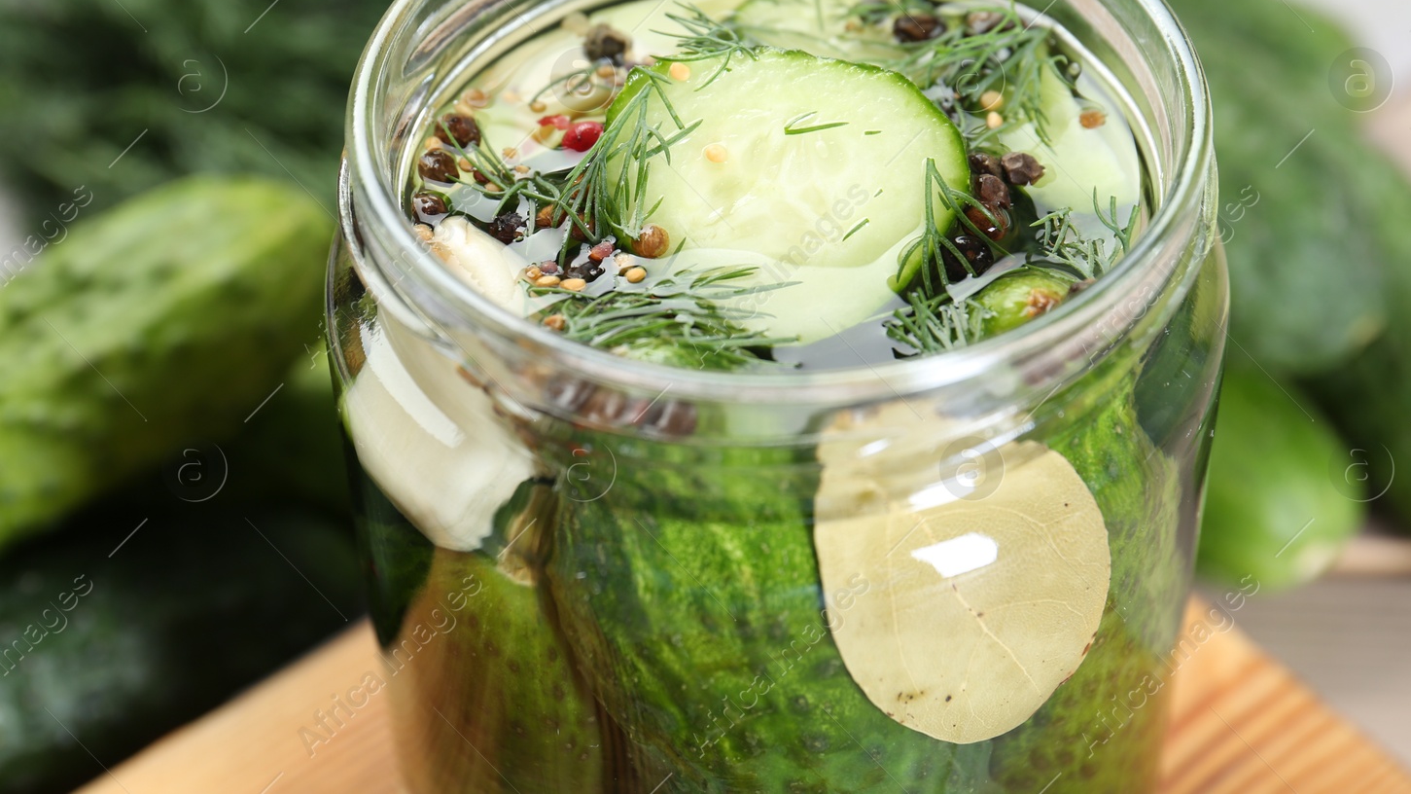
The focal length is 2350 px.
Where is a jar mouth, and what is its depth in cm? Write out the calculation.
Pixel: (831, 386)
Opposite edges: (346, 156), (1211, 187)
Span in pixels = √((1211 - 346)² + (187 - 156)²) = 866 px
Real span ≈ 7.9 cm
Depth = focal length · real span / span in pixels = 2350 · 7.9 / 866 = 21.4 cm
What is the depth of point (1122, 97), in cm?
25.3
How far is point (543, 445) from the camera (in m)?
0.212
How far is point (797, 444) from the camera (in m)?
0.204
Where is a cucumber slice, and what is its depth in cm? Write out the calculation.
Pixel: (790, 179)
Opposite edges: (606, 117), (941, 230)
Span in pixels = √((941 - 606)² + (230 - 117)²) = 354 px
Real span ≈ 3.4 cm
Depth = focal length · real span / span in pixels = 2350 · 3.4 / 354 = 22.6 cm
